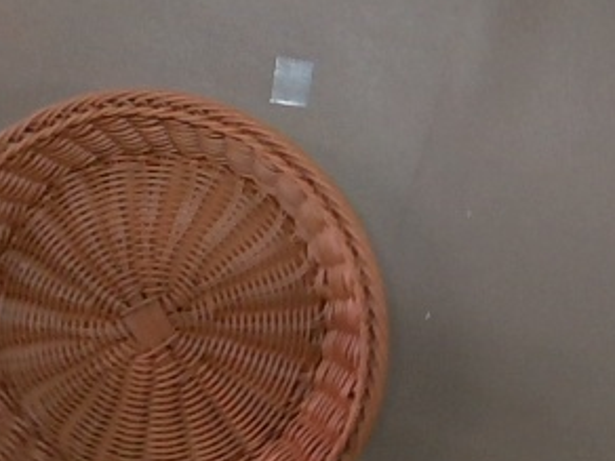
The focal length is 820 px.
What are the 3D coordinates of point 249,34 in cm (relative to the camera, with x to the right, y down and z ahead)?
(-3.8, -12.8, 53.0)

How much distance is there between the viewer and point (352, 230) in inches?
18.89

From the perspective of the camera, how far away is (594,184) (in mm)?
535

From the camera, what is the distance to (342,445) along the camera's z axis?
1.607 feet

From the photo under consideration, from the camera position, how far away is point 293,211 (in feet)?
1.690

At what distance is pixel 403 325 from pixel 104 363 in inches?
7.78

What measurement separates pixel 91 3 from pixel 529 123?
0.298 meters

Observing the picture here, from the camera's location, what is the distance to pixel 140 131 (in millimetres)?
499

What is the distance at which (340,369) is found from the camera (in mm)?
510

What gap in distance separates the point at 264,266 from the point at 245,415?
9.8 centimetres

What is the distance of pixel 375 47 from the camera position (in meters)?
0.529

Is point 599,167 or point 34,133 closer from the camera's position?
point 34,133

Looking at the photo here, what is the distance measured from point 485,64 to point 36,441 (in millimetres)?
384

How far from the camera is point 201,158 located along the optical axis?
0.519m

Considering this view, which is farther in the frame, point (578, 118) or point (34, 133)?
point (578, 118)

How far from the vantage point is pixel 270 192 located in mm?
521

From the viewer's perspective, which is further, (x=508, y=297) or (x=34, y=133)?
(x=508, y=297)

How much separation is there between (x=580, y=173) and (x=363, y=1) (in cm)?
18.0

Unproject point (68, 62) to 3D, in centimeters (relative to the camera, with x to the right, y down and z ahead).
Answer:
(-15.9, -11.2, 53.3)

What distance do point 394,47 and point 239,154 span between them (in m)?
0.126

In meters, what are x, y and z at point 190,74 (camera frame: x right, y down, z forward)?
(-0.077, -0.103, 0.532)
